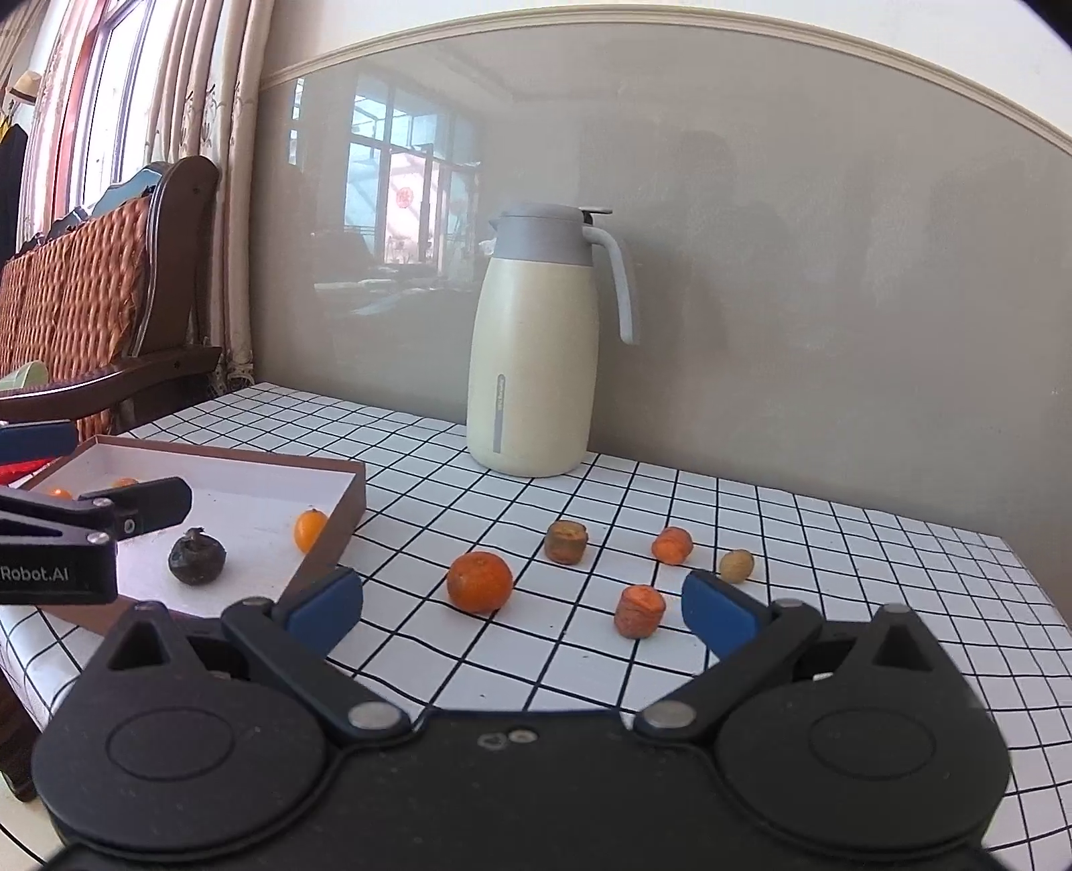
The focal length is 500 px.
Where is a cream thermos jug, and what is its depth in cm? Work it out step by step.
Position in the image: (534, 355)
Edge pixels: (539, 476), (567, 206)
Apparent span = √((567 - 539)² + (476 - 206)²) = 271 px
Real span ≈ 26.9 cm
Distance from the camera = focal length × real span / apparent span = 500 × 26.9 / 271 = 49.6 cm
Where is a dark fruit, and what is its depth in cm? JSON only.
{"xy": [195, 561], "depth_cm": 28.8}
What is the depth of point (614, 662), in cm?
28.4
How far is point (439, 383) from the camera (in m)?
0.674
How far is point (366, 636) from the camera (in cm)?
28.5
